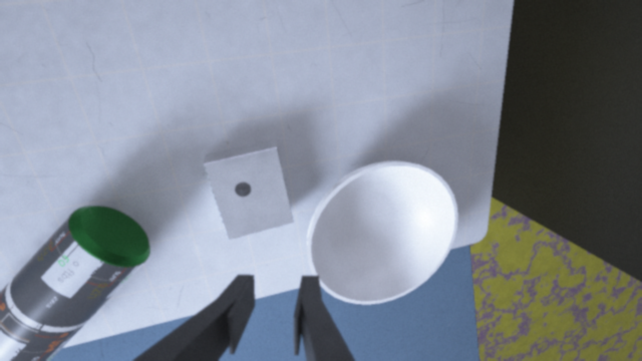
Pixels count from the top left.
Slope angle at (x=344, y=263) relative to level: 43 deg
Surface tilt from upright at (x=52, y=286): 73 deg
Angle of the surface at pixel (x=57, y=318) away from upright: 75 deg
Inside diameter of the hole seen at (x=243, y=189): 0.4 in
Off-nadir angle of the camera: 26 deg
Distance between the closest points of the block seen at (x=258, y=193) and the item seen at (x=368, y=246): 0.5 in
